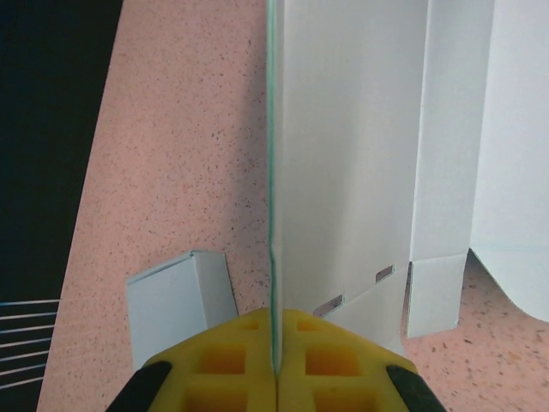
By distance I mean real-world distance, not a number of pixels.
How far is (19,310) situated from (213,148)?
0.355 meters

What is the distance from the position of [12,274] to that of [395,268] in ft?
1.632

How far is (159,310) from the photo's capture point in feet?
1.017

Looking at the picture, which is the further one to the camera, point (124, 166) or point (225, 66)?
point (124, 166)

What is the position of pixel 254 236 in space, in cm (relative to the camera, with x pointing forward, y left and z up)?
(31.8, 1.9, -2.9)

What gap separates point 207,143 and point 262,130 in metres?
0.074

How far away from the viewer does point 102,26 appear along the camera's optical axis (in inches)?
20.00

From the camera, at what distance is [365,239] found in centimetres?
13.3

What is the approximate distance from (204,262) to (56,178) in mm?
313

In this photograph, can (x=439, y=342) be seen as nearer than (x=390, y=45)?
No

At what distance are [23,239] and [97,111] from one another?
0.212 m

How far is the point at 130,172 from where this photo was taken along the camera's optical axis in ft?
1.453

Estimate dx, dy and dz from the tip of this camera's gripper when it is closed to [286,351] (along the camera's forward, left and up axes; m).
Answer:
(-0.025, -0.001, 0.005)

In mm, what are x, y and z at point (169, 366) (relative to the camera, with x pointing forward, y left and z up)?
(62, 20, -30)

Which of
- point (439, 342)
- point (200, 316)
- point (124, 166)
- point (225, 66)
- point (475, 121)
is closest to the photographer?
point (475, 121)

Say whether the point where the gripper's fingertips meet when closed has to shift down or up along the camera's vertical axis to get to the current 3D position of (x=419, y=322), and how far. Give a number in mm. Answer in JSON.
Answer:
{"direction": "down", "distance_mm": 28}

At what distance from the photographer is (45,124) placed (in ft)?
1.494

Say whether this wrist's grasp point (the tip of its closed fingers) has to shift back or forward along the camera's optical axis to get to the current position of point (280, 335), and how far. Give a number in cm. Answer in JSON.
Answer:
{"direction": "back", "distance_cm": 2.1}

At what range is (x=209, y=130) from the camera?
0.375 meters

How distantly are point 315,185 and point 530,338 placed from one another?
0.190m

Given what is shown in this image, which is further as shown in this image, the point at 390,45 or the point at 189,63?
the point at 189,63

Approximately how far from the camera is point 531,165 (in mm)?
188

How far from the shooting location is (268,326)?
79 mm

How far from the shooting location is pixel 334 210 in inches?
4.46

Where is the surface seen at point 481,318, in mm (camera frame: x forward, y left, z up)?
(212, -133, -73)

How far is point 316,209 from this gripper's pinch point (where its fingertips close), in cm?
3.7

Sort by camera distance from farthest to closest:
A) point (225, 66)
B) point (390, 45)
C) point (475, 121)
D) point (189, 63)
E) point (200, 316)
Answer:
point (189, 63) > point (225, 66) > point (200, 316) > point (475, 121) > point (390, 45)
